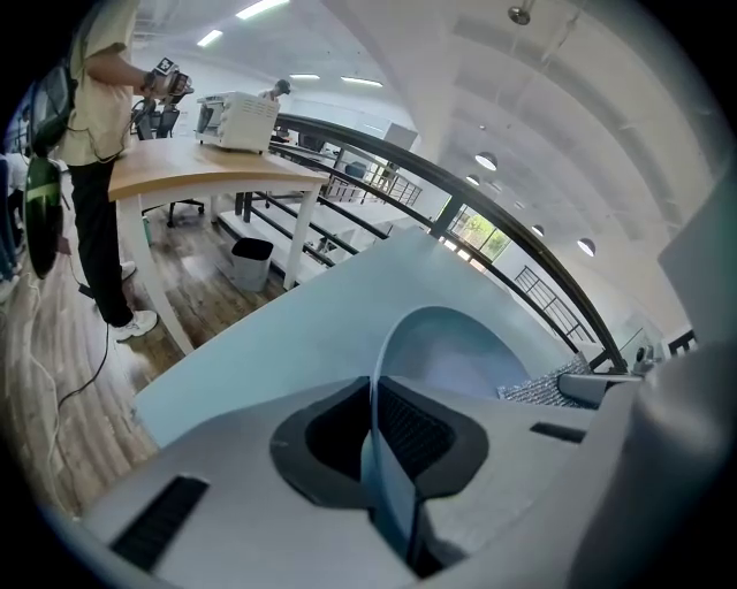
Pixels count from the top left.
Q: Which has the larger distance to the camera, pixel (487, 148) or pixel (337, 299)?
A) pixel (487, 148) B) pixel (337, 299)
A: A)
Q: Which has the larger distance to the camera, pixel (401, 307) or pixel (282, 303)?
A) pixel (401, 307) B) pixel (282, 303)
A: A)
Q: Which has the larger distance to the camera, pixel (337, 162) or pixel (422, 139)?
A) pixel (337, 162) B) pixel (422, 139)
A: B)
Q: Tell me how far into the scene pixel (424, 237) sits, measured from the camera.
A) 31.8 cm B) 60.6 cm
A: B)
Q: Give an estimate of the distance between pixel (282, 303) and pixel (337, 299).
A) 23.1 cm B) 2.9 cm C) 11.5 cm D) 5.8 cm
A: D)
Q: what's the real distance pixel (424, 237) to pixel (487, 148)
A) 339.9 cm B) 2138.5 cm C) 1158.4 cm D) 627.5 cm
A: D)
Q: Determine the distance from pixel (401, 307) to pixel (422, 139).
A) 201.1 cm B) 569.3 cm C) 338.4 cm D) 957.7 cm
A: B)
